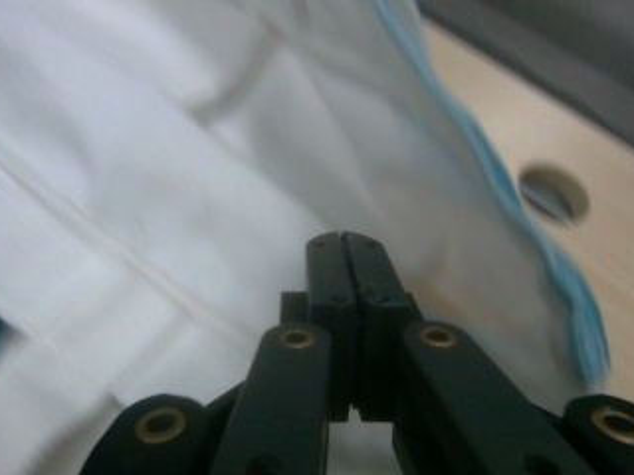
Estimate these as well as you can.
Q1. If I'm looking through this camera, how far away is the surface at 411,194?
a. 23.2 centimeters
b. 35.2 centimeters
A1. a. 23.2 centimeters

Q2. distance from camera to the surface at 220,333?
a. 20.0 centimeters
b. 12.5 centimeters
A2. a. 20.0 centimeters

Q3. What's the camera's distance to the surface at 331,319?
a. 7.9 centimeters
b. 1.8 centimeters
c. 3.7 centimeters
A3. a. 7.9 centimeters

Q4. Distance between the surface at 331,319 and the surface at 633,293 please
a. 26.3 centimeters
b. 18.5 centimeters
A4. a. 26.3 centimeters

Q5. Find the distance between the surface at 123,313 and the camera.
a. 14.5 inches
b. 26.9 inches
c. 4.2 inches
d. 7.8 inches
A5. d. 7.8 inches

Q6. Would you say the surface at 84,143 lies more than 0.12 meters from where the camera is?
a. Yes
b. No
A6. a. Yes

